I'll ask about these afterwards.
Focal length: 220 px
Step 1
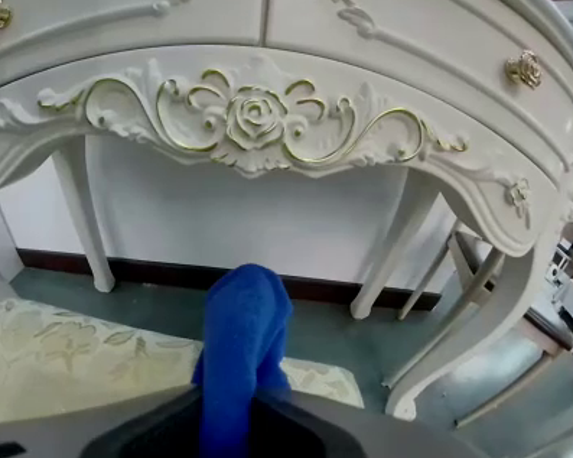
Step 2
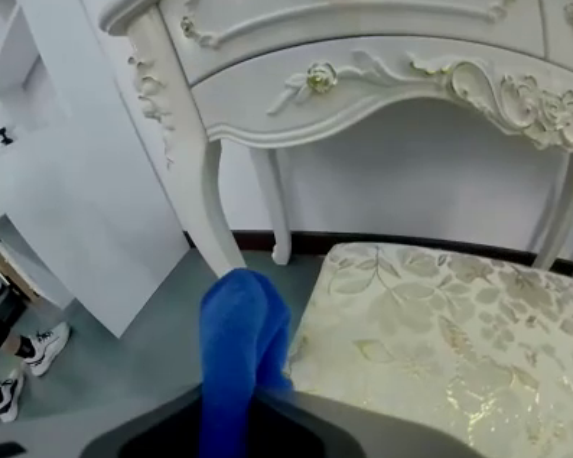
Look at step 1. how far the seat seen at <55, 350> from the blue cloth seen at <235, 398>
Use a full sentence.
A string stretched from the seat seen at <55, 350> to the blue cloth seen at <235, 398> would measure 0.125 m.
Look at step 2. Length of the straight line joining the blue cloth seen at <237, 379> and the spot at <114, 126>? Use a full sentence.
The real-world distance between the blue cloth seen at <237, 379> and the spot at <114, 126> is approximately 0.939 m.
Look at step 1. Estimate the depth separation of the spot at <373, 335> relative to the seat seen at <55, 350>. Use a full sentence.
With the seat seen at <55, 350> set to zero depth, the spot at <373, 335> sits at 0.646 m.
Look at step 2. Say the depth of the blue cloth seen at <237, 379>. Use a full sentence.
Looking through the camera, the blue cloth seen at <237, 379> is about 0.079 m away.
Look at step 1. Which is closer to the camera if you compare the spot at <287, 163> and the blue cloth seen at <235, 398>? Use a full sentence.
From the camera's viewpoint, the closer of the spot at <287, 163> and the blue cloth seen at <235, 398> is the blue cloth seen at <235, 398>.
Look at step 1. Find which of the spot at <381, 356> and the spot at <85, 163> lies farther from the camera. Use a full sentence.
Between the spot at <381, 356> and the spot at <85, 163>, the more distant from the lens is the spot at <381, 356>.
